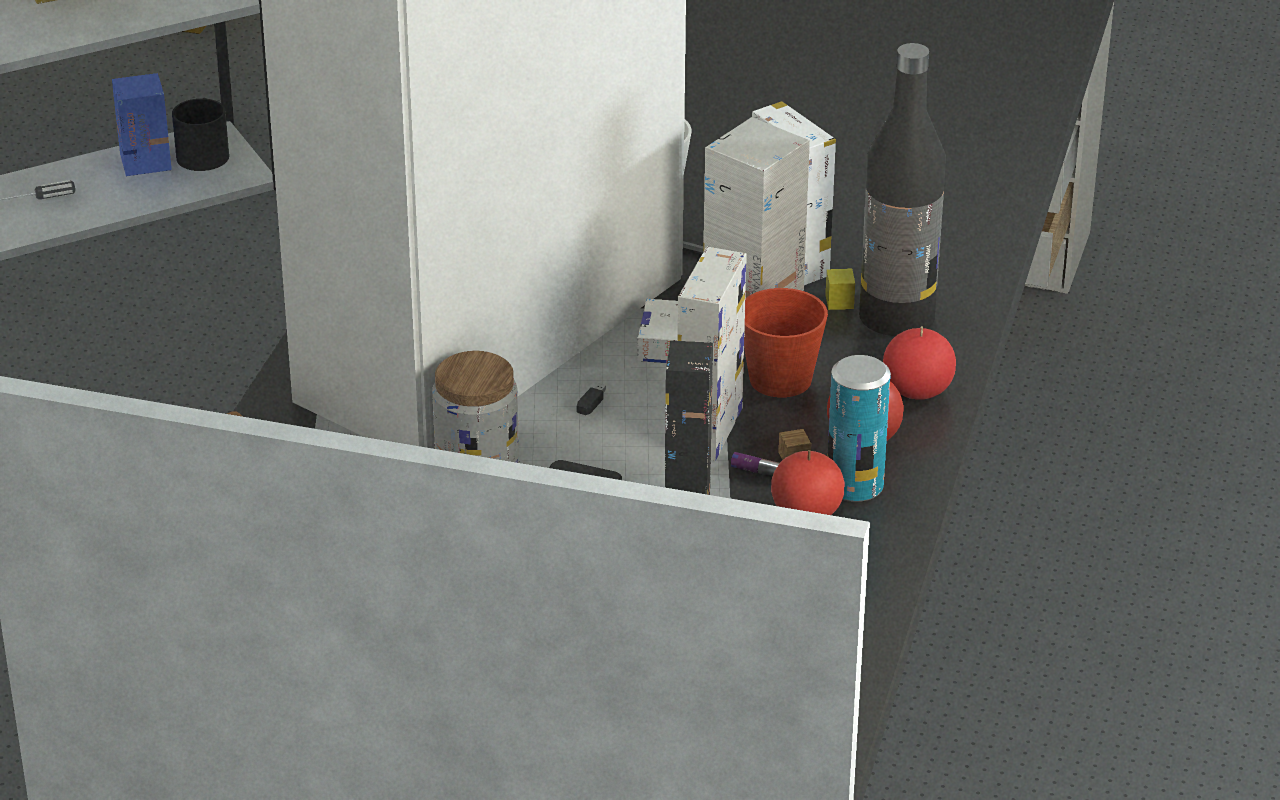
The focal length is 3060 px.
Q: distance the spot at x=652, y=29 and the block located at x=840, y=289
(in m) Reply in plain English.
A: distance from the spot at x=652, y=29 to the block located at x=840, y=289 is roughly 0.34 m
Q: The block located at x=840, y=289 — depth in m? Reply in plain English.
A: The block located at x=840, y=289 has a depth from the camera of 3.06 m.
Q: Measure the battery located at x=753, y=464 to the spot at x=683, y=474, straight line. (in m) Reply in plain English.
A: Taking depth into account, the battery located at x=753, y=464 and the spot at x=683, y=474 are 0.12 m apart.
Q: Can you tell how far the battery located at x=753, y=464 is from the camera in m? Reply in plain English.
A: Looking through the camera, the battery located at x=753, y=464 is about 2.84 m away.
Q: Which sits in front relative to the camera, the spot at x=647, y=333 or the spot at x=1018, y=63? Reply in plain English.
A: Between the spot at x=1018, y=63 and the spot at x=647, y=333, the nearer to the camera turns out to be the spot at x=647, y=333.
